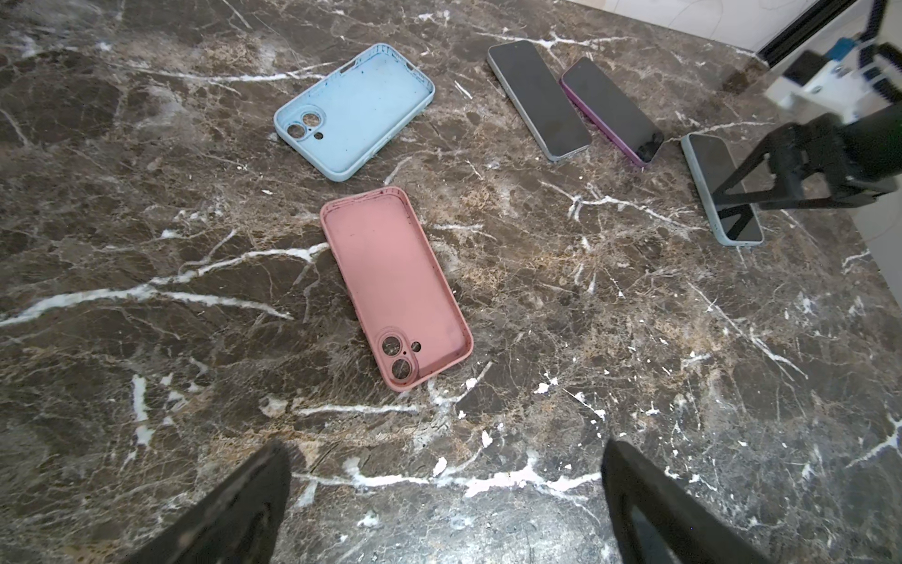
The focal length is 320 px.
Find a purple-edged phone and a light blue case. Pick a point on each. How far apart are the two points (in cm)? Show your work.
Purple-edged phone: at (590, 89), depth ~ 39.4 cm
Light blue case: at (374, 95), depth ~ 30.3 cm
Offset across the image ~ 25.5 cm
Depth offset = 39.4 - 30.3 = 9.1 cm
Straight-line distance = sqrt(offset across the image**2 + depth offset**2) = sqrt(25.5**2 + 9.1**2) = 27.1 cm
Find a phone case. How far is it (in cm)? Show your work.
Pixel: (405, 306)
Edge pixels: (359, 194), (434, 374)
Apparent size = sqrt((434 - 359)**2 + (374 - 194)**2) = 195 px
True size ~ 15.2 cm
Depth = focal length * true size / apparent size = 320 * 15.2 / 195 = 24.9 cm
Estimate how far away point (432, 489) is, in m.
0.219
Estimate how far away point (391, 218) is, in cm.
27.1
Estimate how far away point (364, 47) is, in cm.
32.3
